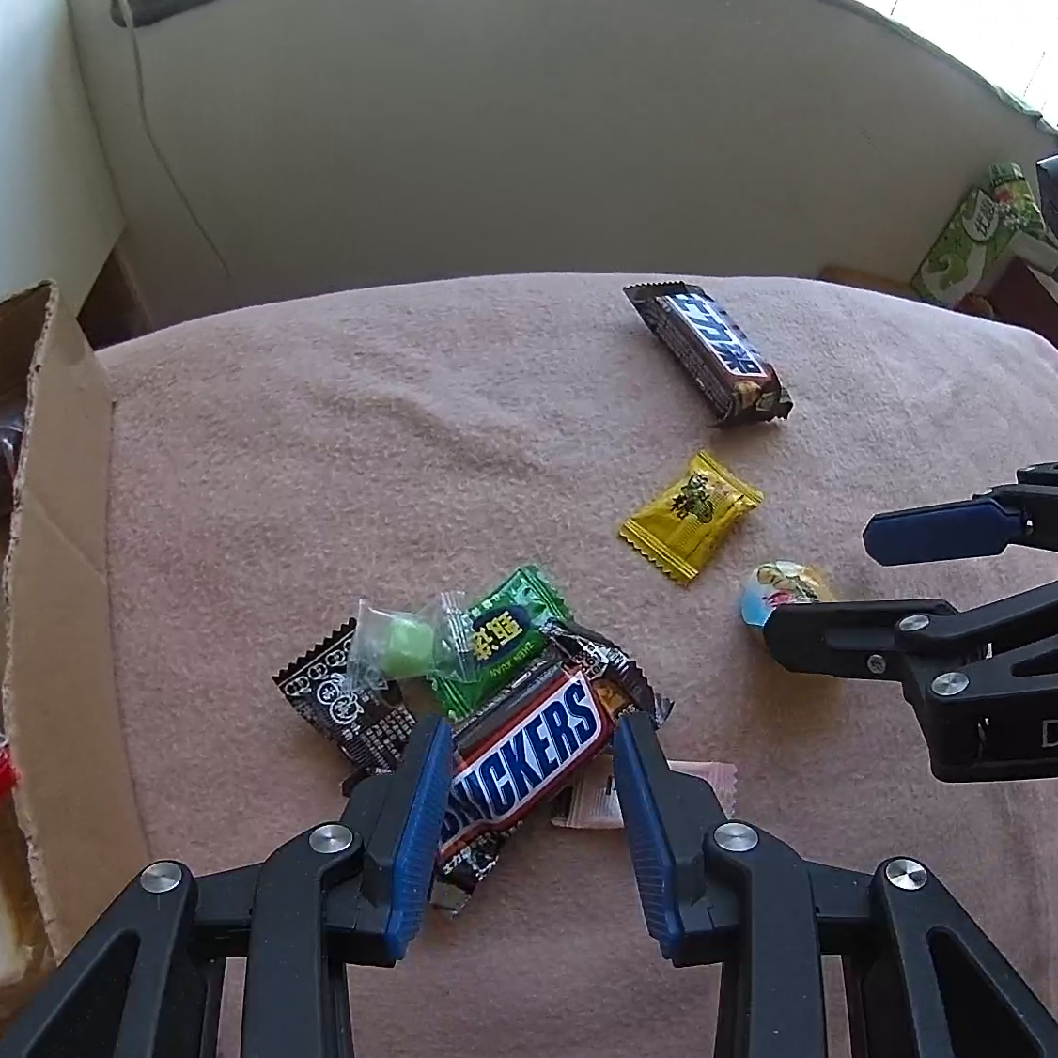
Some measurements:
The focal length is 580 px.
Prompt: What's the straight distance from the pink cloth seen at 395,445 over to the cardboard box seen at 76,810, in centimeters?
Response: 14.8 cm

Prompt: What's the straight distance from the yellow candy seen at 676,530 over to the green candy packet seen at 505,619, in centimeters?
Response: 6.4 cm

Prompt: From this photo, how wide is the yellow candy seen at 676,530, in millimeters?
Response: 25 mm

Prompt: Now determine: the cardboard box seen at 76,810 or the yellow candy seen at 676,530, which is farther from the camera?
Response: the yellow candy

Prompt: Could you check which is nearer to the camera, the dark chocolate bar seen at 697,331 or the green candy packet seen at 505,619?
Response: the green candy packet

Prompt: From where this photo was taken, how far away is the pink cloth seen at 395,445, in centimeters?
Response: 18.8 cm

